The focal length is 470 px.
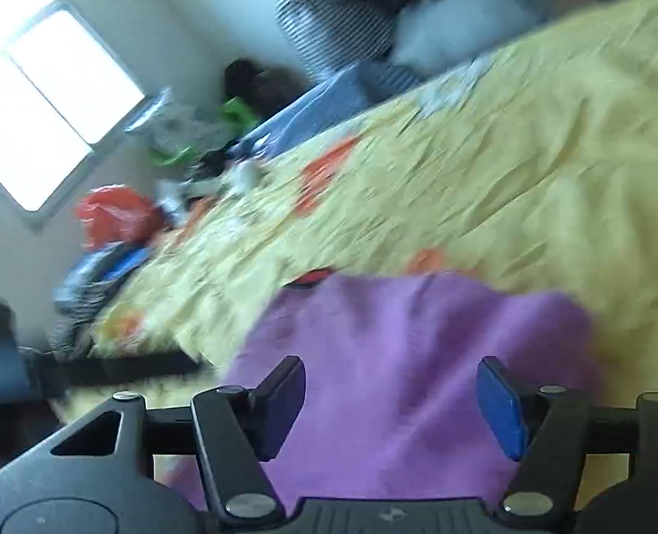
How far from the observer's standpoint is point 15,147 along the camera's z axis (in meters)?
2.061

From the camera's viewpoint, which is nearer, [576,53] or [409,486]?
[409,486]

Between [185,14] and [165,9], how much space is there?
0.498 feet

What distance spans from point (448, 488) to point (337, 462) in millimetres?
57

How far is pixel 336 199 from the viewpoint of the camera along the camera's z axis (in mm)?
481

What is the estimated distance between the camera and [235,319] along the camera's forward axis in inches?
18.32

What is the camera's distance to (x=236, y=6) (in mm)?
2598

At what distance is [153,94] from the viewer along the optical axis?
2.622 meters

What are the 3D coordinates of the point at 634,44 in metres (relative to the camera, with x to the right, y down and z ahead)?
(0.234, -0.176, 0.283)

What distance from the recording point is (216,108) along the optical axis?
2817 millimetres

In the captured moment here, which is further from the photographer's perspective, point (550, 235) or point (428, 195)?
point (428, 195)

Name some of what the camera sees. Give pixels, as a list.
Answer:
- bright window (11, 104)

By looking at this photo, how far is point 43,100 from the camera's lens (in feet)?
7.149

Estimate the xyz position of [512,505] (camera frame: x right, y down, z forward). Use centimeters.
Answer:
(2.4, 3.2, 5.4)

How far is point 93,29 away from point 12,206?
46.89 inches

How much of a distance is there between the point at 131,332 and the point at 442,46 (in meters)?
1.490

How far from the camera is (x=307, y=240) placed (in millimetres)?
468

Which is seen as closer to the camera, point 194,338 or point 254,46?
point 194,338
